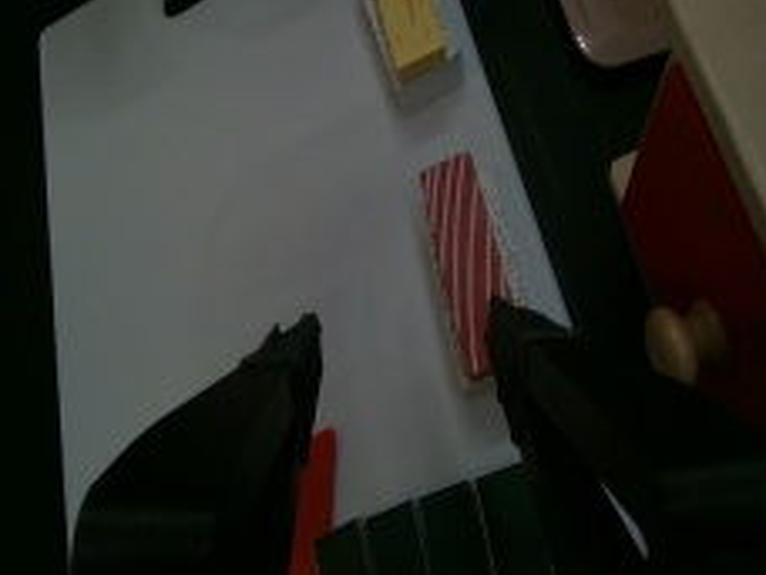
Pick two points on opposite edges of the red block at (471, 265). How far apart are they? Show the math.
Actual span ≈ 2.8 cm
Edges: (438, 274), (503, 258)
Apparent span = sqrt((503 - 438)^2 + (274 - 258)^2) = 67 px
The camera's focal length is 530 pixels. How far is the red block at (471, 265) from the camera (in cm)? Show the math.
Distance from the camera = focal length * actual span / apparent span = 530 * 2.8 / 67 = 22.1 cm
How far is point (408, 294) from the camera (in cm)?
25.9
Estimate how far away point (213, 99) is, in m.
0.32
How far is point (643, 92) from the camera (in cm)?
25.7
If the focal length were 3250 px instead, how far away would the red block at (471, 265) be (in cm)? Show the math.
Distance from the camera = focal length * actual span / apparent span = 3250 * 2.8 / 67 = 135.8 cm
